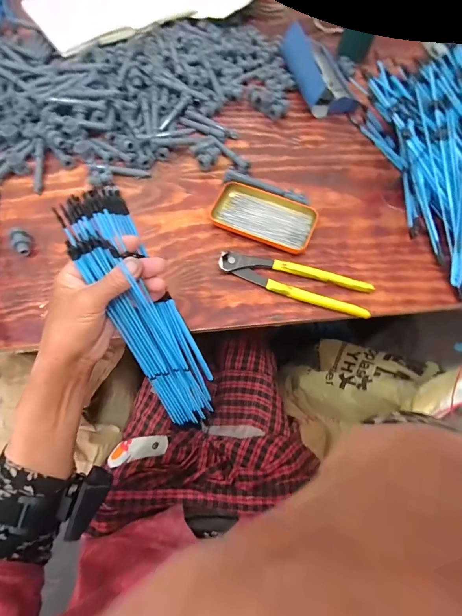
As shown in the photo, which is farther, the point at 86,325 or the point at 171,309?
the point at 171,309

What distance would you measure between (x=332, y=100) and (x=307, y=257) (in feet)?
1.003

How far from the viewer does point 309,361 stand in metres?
0.992

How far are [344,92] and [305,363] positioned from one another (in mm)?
719

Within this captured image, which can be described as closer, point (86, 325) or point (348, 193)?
point (86, 325)

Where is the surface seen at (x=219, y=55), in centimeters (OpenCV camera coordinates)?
(-2.0, -46.1, 56.8)

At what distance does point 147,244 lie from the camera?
0.446 m

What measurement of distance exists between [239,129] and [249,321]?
34.5 centimetres

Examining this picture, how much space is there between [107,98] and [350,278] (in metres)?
0.483

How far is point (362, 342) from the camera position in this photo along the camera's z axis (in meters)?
1.012

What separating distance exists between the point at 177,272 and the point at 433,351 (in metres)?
0.901

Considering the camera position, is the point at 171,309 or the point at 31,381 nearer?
the point at 31,381

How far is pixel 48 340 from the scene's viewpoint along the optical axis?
11.30 inches

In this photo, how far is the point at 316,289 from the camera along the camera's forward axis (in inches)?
16.29

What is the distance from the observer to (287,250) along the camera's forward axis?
0.441 metres

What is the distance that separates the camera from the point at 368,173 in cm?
49.1

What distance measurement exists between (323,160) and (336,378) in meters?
0.457

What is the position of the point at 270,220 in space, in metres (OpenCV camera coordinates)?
(0.058, -0.127, 0.450)

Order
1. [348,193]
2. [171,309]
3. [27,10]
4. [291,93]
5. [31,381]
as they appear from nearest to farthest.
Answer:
[31,381], [171,309], [348,193], [291,93], [27,10]

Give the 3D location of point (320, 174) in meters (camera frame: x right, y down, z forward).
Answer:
(0.142, -0.213, 0.496)

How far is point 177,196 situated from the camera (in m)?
0.483

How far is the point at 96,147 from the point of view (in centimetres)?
50.5

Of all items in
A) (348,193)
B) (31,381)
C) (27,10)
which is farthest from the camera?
(27,10)
